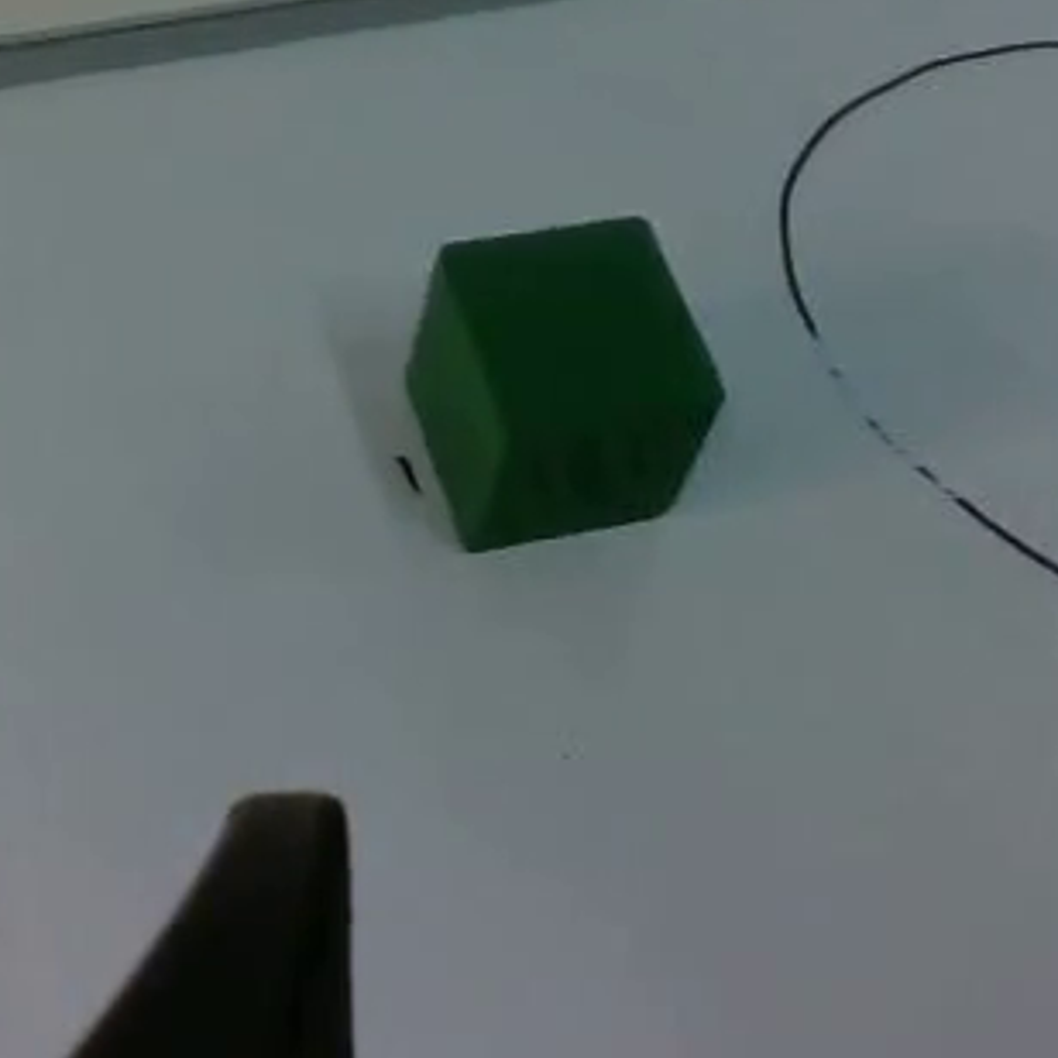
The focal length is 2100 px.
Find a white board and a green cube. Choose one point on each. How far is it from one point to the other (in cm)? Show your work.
White board: pixel (784, 819), depth ≈ 43.3 cm
Green cube: pixel (565, 379), depth ≈ 42.4 cm
Difference across the image ≈ 10.1 cm
Depth difference = 43.3 - 42.4 = 0.9 cm
Total distance = √(difference across the image² + depth difference²) = √(10.1² + 0.9²) = 10.1 cm
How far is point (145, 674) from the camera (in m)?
0.432
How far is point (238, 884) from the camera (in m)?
0.104
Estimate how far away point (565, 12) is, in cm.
56.8
